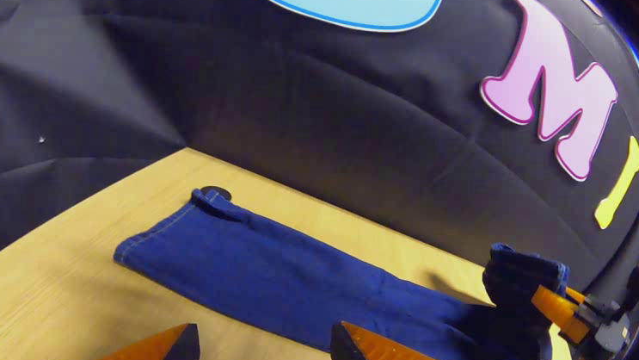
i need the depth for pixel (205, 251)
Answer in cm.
30.1 cm
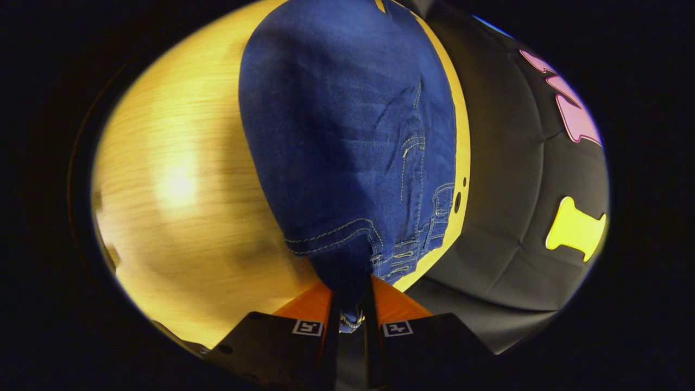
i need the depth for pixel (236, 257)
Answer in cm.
8.4 cm
